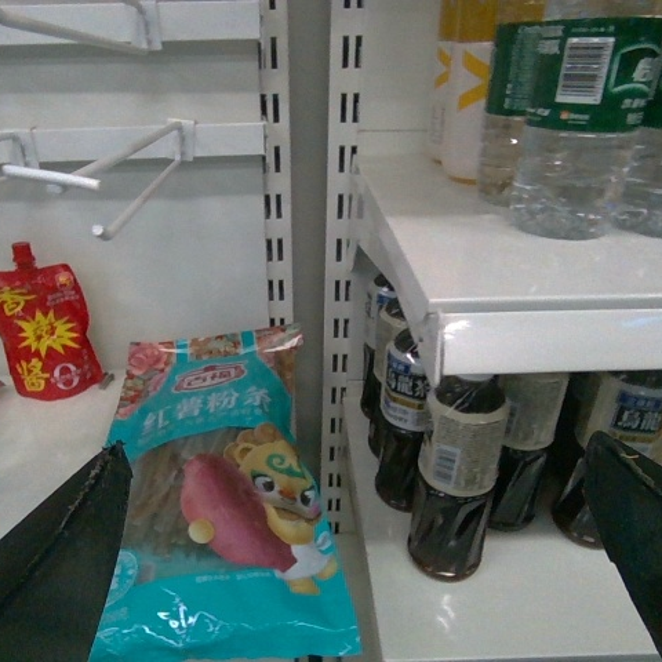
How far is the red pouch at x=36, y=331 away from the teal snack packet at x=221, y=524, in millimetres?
Estimated: 319 millimetres.
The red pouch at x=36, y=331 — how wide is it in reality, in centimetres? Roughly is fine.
9 centimetres
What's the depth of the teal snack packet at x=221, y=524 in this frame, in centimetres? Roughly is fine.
The camera is 40 centimetres from the teal snack packet at x=221, y=524.
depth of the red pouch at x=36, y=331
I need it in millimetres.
That's 578 millimetres.
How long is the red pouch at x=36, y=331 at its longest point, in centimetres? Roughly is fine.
I make the red pouch at x=36, y=331 about 18 centimetres.
